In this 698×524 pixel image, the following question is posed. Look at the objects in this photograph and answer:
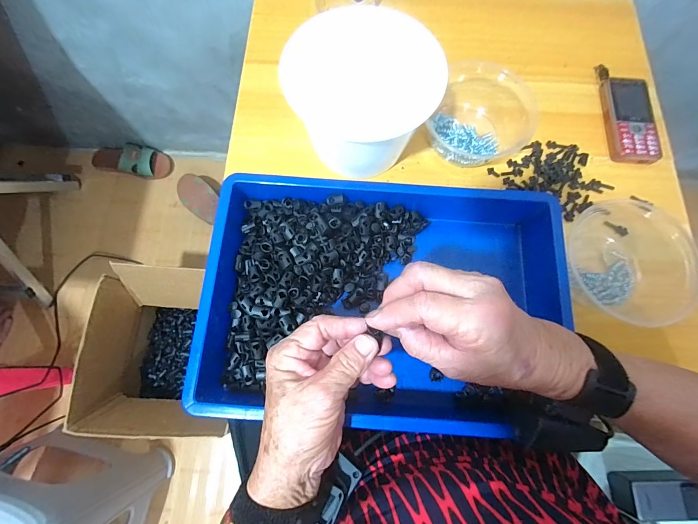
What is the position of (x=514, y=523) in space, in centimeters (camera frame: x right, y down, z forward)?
(11.3, 17.8, 22.6)

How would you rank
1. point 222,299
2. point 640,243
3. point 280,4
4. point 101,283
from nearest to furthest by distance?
1. point 222,299
2. point 640,243
3. point 280,4
4. point 101,283

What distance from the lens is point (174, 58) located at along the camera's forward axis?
27.00 inches

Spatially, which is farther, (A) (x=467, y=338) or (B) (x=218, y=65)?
(B) (x=218, y=65)

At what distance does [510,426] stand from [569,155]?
14.05 inches

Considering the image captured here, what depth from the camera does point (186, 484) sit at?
2.604ft

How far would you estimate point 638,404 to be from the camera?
238mm

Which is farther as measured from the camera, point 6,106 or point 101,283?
point 6,106

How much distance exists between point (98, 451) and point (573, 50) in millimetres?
1241

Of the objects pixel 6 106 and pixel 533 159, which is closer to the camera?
pixel 533 159

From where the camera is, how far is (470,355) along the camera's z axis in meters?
0.231

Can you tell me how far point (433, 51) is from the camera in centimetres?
34.4

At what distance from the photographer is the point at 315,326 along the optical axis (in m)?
0.270

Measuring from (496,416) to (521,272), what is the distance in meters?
0.166

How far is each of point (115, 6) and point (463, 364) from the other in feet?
2.654

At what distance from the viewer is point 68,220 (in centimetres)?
96.7

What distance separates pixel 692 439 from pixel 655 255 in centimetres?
25.1

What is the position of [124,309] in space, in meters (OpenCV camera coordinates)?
(-0.485, 0.102, 0.718)

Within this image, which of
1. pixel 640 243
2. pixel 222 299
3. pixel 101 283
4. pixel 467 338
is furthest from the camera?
pixel 101 283

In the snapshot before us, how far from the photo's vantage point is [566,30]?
516mm

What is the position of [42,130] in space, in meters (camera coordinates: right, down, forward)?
(-0.859, -0.370, 0.934)

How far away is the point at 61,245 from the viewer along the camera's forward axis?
3.101 ft

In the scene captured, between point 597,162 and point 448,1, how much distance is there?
0.334m
